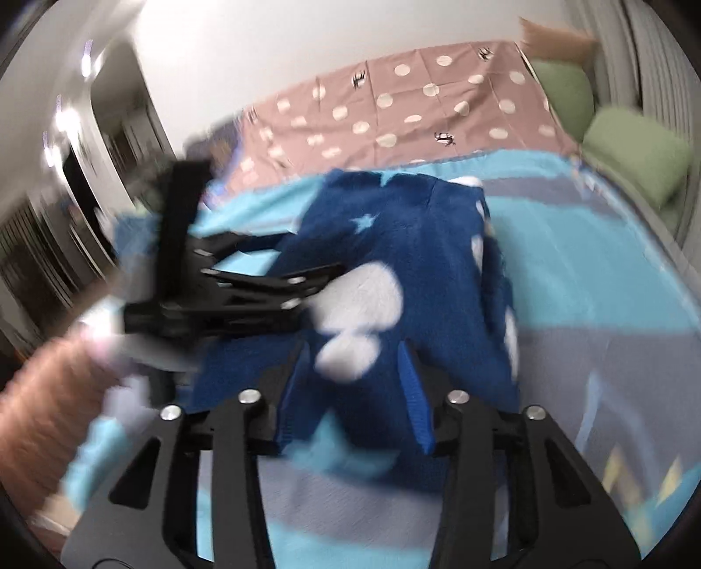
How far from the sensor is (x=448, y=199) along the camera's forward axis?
0.653 feet

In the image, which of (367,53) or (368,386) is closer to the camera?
(368,386)

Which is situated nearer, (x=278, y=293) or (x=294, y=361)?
(x=294, y=361)

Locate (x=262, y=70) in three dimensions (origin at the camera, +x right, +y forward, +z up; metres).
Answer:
(-0.493, 1.110, 1.152)

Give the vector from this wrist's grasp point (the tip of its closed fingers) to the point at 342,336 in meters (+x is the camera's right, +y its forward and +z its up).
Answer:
(-0.005, 0.010, 0.005)

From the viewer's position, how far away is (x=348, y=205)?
24.7 cm

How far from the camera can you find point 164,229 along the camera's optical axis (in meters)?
0.117

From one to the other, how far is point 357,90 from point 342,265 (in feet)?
3.764

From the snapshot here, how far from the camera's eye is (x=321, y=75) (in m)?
1.051

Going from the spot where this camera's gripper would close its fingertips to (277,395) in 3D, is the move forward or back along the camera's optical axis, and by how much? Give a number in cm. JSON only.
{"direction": "back", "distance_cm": 5.1}

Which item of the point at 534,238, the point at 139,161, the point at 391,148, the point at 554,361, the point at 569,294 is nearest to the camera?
the point at 554,361

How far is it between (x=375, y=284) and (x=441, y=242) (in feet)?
0.158

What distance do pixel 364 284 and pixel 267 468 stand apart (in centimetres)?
15.0

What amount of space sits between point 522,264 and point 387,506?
0.818 ft

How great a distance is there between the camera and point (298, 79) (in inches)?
43.82

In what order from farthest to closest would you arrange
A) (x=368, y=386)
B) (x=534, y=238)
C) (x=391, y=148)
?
(x=391, y=148) → (x=534, y=238) → (x=368, y=386)

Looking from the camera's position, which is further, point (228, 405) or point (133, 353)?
point (133, 353)

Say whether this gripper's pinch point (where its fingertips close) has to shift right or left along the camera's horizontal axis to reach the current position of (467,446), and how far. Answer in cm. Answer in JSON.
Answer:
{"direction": "right", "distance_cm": 2.8}

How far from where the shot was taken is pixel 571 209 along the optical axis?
314 mm

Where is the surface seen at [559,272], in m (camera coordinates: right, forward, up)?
(0.216, 0.217, 0.005)

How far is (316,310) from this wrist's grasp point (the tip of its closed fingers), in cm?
4.0

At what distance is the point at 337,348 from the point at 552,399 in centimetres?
15.4

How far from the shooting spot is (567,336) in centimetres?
16.3

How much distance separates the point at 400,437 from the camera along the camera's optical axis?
102 millimetres

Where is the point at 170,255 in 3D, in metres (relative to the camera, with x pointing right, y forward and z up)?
(-0.100, 0.125, 0.012)

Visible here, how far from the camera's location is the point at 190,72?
1.158m

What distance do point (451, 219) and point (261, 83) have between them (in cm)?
154.0
